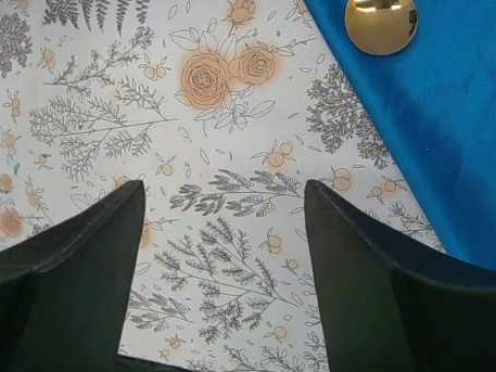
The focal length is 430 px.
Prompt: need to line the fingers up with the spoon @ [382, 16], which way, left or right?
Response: Right.

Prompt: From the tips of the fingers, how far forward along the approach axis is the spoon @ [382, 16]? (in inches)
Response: Roughly 5.2 in.

